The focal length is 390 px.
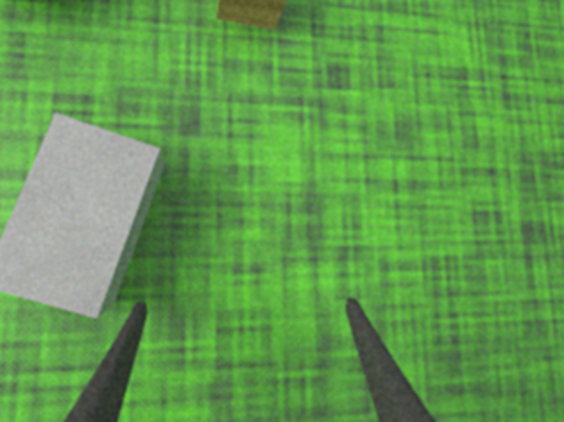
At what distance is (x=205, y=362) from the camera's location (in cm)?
17.8

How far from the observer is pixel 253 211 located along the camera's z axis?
0.191 metres

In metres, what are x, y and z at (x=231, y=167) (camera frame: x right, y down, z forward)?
(-0.026, -0.022, 0.190)

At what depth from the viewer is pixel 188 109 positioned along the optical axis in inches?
7.40

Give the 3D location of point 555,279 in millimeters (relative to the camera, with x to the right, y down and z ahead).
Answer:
(148, 37, 230)

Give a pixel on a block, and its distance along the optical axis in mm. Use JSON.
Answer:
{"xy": [76, 219], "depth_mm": 139}

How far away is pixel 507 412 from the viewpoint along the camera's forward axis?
214 mm

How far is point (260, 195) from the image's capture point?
0.193 m

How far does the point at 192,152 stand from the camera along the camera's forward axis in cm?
18.6

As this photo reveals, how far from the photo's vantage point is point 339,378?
0.194m

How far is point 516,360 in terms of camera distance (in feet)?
0.717
